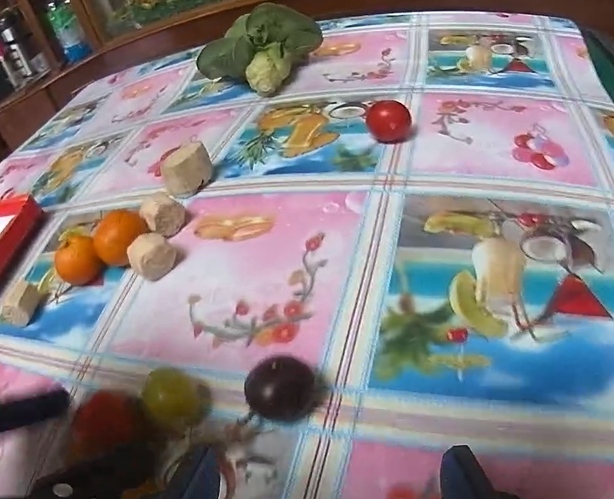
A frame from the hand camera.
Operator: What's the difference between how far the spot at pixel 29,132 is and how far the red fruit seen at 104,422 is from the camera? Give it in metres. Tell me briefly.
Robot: Roughly 1.299 m farther from the camera.
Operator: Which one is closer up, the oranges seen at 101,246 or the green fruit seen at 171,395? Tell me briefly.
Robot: The green fruit.
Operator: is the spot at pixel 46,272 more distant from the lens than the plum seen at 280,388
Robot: Yep
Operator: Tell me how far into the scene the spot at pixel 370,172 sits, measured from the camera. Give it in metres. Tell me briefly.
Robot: About 0.269 m.
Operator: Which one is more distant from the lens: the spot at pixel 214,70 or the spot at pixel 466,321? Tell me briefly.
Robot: the spot at pixel 214,70
